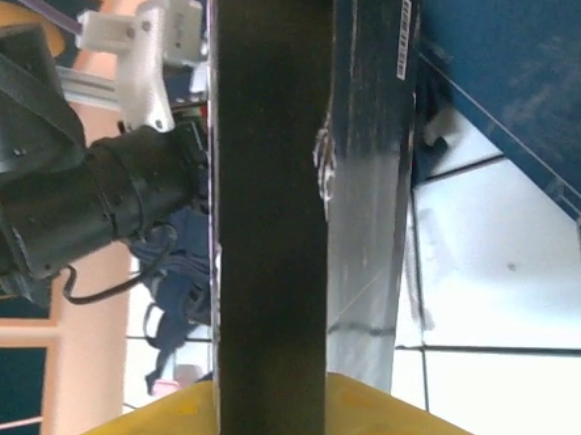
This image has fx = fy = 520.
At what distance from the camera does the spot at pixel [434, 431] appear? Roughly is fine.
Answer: ~3 inches
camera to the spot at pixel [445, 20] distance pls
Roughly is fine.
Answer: ~12 inches
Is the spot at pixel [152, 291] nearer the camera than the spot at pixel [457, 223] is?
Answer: no
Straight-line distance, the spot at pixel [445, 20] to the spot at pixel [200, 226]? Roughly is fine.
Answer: ~10 inches
